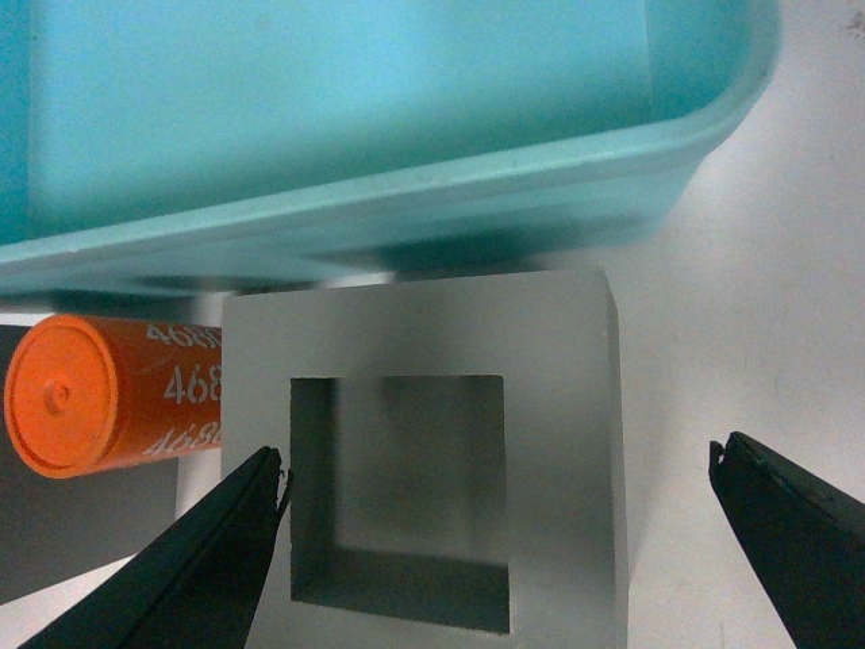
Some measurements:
<question>Using pixel coordinates with the origin at the top-left corner, does the square-recess cube at 568,404 have a larger x value than the cylinder at 110,394?</question>
<answer>yes</answer>
<question>Packing a shelf left to right in the order shown in the photo, does the square-recess cube at 568,404 go in after or before the cylinder at 110,394?</question>
<answer>after</answer>
